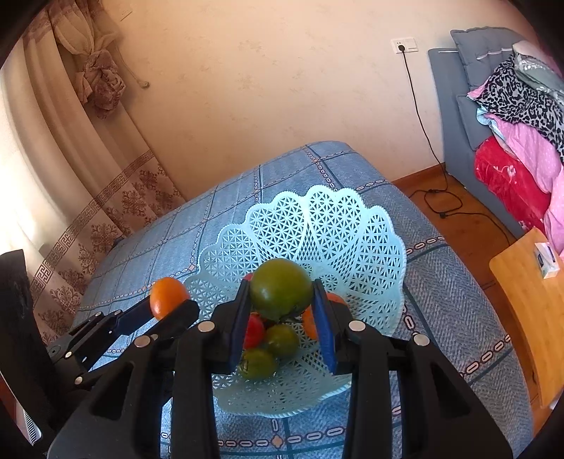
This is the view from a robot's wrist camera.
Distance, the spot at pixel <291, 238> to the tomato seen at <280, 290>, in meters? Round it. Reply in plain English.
Approximately 0.15 m.
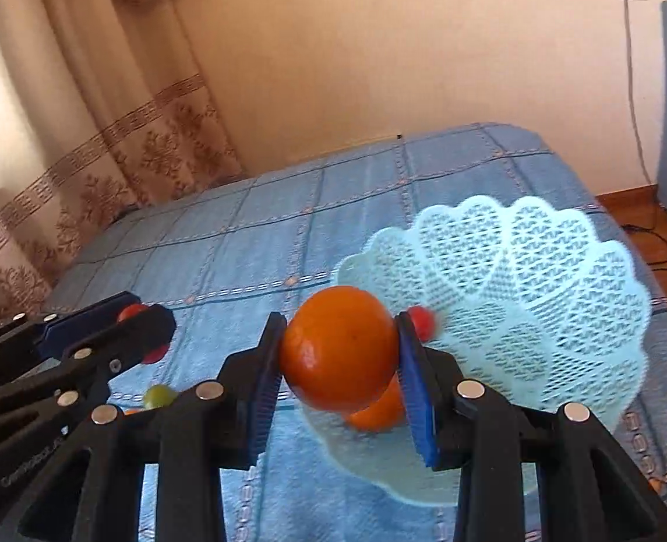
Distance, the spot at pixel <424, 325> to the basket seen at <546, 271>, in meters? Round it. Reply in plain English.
Approximately 0.10 m.
